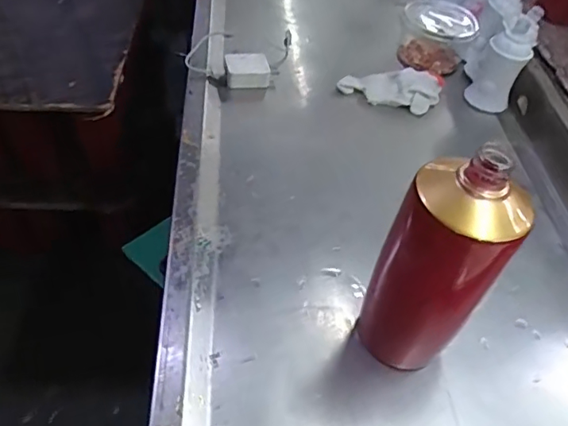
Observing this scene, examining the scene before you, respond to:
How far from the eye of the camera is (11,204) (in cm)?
100.2

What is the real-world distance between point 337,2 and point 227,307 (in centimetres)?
78.9

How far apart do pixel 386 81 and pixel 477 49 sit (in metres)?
0.18

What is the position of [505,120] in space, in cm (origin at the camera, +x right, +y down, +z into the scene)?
(31.7, -13.2, 77.4)

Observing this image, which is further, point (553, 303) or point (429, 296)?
point (553, 303)

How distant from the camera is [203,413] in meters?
0.40

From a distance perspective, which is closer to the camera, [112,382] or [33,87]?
[33,87]

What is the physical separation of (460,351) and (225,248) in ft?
0.77

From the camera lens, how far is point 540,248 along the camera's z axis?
0.58 meters

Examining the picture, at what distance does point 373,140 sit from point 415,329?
0.41m

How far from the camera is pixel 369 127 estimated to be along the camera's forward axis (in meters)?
0.77

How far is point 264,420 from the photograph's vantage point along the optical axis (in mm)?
412

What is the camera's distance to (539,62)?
79.8 centimetres

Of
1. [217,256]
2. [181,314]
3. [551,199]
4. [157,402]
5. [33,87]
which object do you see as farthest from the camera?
[33,87]

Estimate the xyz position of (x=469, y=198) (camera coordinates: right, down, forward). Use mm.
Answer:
(120, -9, 349)

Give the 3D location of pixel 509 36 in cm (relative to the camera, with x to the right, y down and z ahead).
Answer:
(29.6, -23.1, 71.0)

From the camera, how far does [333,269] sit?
511 mm

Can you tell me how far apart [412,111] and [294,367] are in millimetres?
428

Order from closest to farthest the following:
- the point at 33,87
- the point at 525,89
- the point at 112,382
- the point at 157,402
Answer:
the point at 157,402
the point at 525,89
the point at 33,87
the point at 112,382

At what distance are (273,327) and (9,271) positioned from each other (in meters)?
0.84

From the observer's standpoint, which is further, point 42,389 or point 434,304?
point 42,389

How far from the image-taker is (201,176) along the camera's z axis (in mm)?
580

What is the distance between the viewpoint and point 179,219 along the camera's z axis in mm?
528
